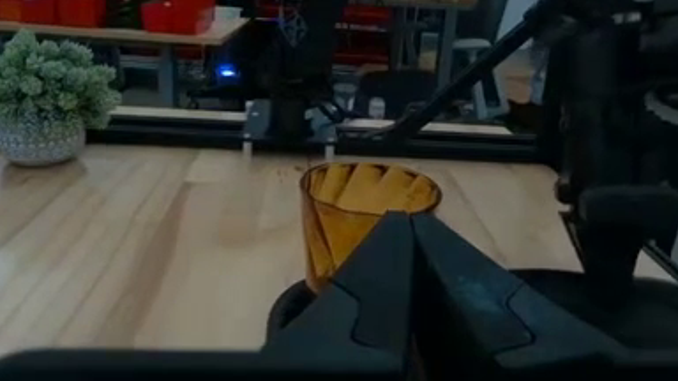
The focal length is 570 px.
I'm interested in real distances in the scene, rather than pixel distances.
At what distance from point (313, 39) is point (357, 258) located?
0.628 m

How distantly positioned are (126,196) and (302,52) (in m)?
0.264

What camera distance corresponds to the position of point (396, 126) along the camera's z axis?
0.797 metres

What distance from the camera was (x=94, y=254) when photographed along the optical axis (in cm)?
49.1

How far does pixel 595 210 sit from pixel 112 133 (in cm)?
63.4

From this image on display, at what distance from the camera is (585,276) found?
1.346 feet

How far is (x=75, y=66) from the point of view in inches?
25.45

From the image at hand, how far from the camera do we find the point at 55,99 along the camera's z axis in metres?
0.632

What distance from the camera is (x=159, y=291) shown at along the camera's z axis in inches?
17.55

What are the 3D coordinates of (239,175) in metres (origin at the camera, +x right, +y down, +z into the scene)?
(-0.117, -0.019, 0.683)

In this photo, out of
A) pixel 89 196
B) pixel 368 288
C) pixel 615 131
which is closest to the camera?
pixel 368 288

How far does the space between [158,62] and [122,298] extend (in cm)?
218.4

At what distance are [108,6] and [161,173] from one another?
1.733 m

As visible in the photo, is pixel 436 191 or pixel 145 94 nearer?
pixel 436 191

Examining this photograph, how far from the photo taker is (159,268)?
0.479 m

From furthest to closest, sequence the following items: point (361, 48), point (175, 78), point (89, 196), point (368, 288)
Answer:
point (361, 48), point (175, 78), point (89, 196), point (368, 288)

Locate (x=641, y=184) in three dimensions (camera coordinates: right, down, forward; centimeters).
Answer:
(21.0, -0.4, 38.6)

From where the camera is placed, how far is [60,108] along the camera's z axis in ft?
2.093

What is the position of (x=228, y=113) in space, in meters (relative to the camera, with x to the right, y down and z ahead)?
(-0.169, -0.119, 0.884)

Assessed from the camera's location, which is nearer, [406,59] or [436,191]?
[436,191]

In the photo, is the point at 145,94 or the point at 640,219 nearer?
the point at 640,219

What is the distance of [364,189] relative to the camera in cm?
39.8

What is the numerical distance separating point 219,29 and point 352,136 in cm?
167.3
